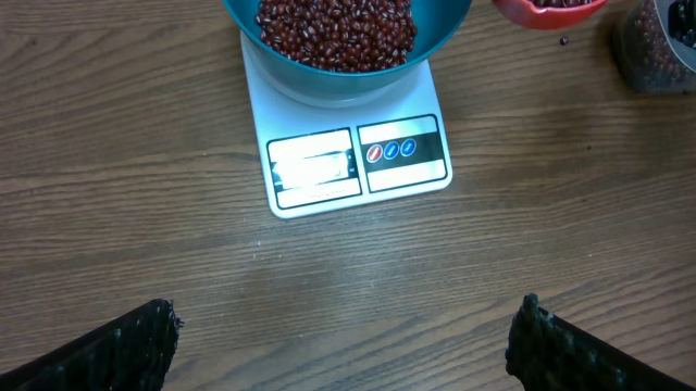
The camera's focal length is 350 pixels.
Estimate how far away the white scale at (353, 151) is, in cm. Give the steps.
True size ≈ 15.0 cm
Edges: (256, 128), (436, 96)
Apparent size = √((436 − 256)² + (128 − 96)²) = 183 px
Depth = focal length × true size / apparent size = 350 × 15.0 / 183 = 28.7 cm
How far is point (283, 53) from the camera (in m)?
0.257
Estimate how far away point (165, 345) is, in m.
0.090
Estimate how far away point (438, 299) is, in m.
0.293
